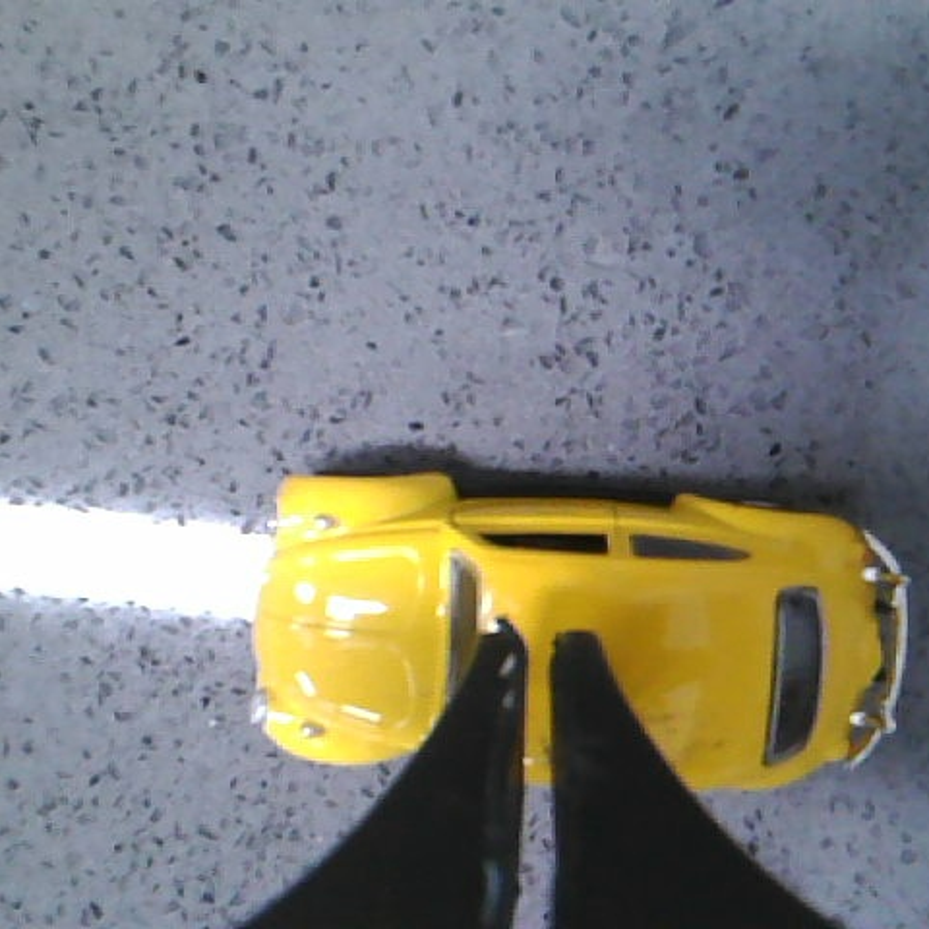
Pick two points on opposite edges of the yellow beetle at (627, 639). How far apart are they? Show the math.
True span ≈ 10.7 cm
Edge pixels: (260, 607), (901, 664)
Span in pixels = √((901 − 260)² + (664 − 607)²) = 644 px
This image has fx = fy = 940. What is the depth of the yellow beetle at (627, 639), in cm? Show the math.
Depth = focal length × true span ÷ span in pixels = 940 × 10.7 ÷ 644 = 15.6 cm
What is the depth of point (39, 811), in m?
0.179
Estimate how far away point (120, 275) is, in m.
0.174
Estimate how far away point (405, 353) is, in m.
0.175
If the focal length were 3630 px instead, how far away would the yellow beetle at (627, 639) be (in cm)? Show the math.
Depth = focal length × true span ÷ span in pixels = 3630 × 10.7 ÷ 644 = 60.3 cm
